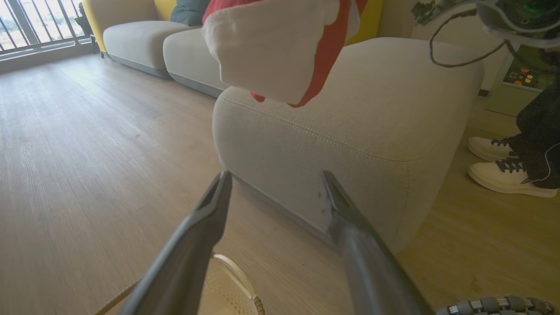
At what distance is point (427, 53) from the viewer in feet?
2.438

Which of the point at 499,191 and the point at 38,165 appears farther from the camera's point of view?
the point at 38,165

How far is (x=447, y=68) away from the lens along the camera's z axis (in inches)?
25.27

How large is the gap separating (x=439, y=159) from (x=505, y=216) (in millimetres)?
545

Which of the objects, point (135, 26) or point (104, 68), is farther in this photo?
point (104, 68)

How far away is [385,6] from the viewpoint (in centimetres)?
117.1

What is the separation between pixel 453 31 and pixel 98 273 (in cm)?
199.1

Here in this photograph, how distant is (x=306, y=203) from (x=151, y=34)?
1.639m

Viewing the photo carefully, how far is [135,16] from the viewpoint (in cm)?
205.7

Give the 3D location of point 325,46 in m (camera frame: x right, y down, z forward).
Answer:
(0.036, -0.088, 0.173)

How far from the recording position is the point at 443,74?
595 millimetres

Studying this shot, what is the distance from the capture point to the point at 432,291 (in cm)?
52.0

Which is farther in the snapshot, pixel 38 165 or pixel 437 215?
pixel 38 165

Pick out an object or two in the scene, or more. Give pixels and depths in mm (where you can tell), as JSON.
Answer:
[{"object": "hanging garment", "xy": [273, 43]}, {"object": "seat", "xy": [356, 130], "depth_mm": 414}]

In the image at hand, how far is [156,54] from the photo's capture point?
1.496 meters

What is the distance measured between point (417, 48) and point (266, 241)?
868 millimetres

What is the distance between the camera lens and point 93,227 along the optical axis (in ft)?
2.174

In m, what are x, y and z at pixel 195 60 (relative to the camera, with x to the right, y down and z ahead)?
(-0.474, -0.547, 1.241)
